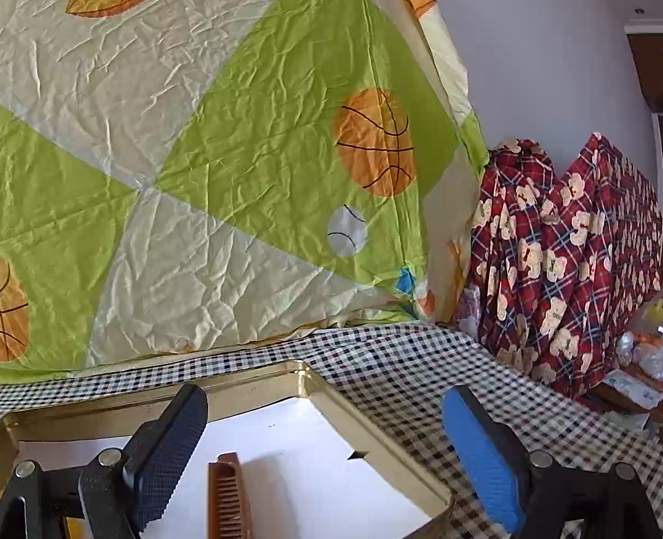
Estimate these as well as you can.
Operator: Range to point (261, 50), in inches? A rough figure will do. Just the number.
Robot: 14
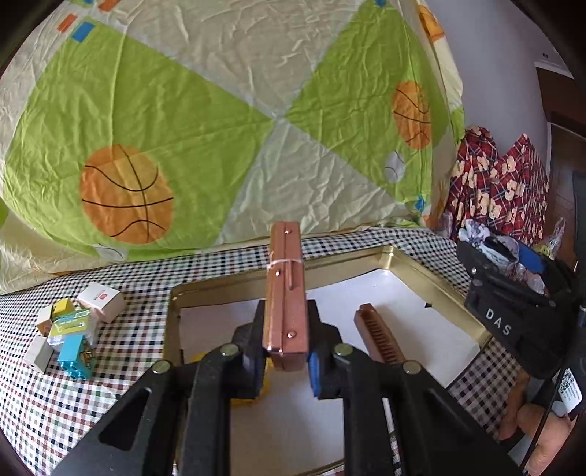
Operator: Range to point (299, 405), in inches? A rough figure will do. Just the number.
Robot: 6
